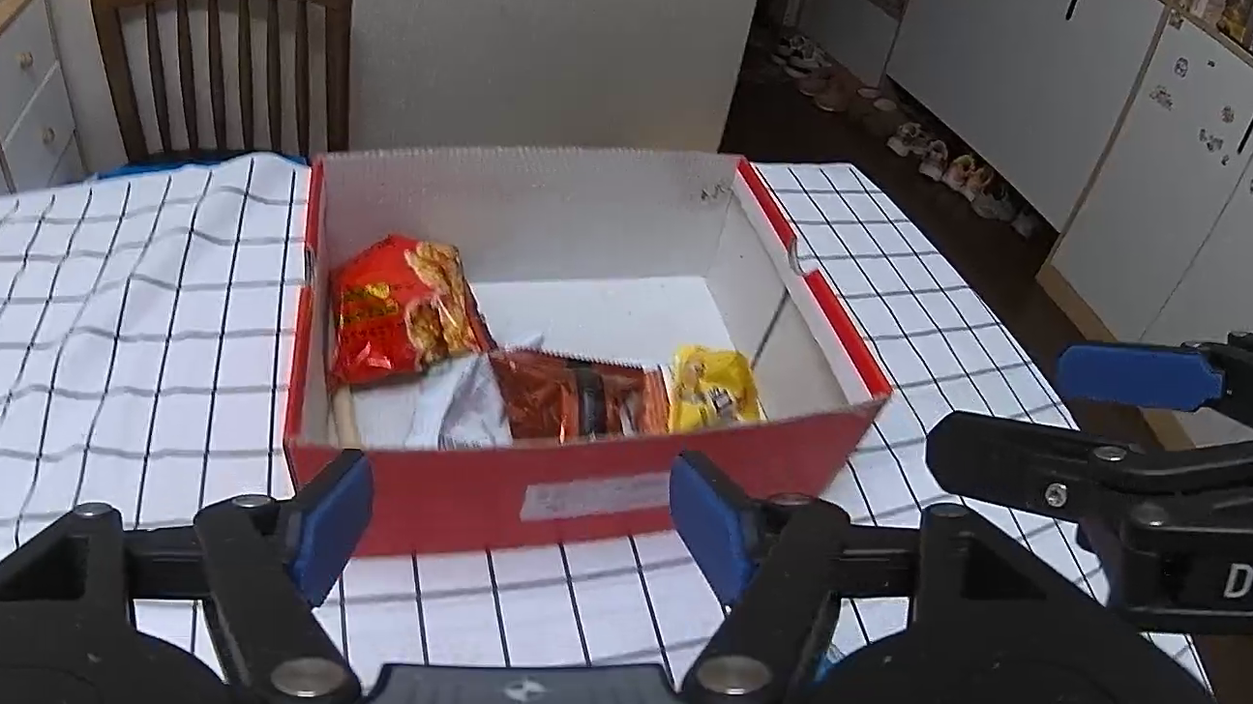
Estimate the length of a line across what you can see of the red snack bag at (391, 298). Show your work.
True size ≈ 8.4 cm
Opposite edges: (373, 244), (417, 373)
Apparent size = √((417 - 373)² + (373 - 244)²) = 136 px
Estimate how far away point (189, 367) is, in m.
0.43
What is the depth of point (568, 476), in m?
0.31
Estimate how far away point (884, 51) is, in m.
2.45
